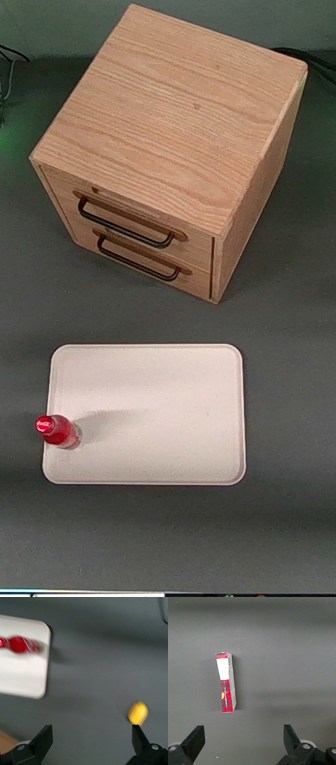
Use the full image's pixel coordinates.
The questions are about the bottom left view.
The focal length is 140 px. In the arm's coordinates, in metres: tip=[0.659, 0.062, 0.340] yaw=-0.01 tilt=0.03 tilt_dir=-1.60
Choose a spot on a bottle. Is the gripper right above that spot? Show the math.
Bottle: pixel (18, 644)
Going straight down, the gripper lands at: (96, 680)
Error right in the picture: about -0.203 m
Error up in the picture: about 0.122 m
Picture right, in the arm's axes = (cos(yaw), sin(yaw)) = (cos(-0.01), sin(-0.01)) = (1.000, -0.010)
Picture up, in the arm's axes = (-sin(yaw), cos(yaw)) = (0.010, 1.000)
Move = error right * picture right + error up * picture up = -0.203 * (1.000, -0.010) + 0.122 * (0.010, 1.000) = (-0.202, 0.124) m
New position = tip + move = (0.659, 0.062) + (-0.202, 0.124) = (0.457, 0.186) m
Distance to move = sqrt((-0.202)^2 + 0.124^2) = 0.237 m
Lined up (within 0.02 m)? 0.237 >= 0.02, so no
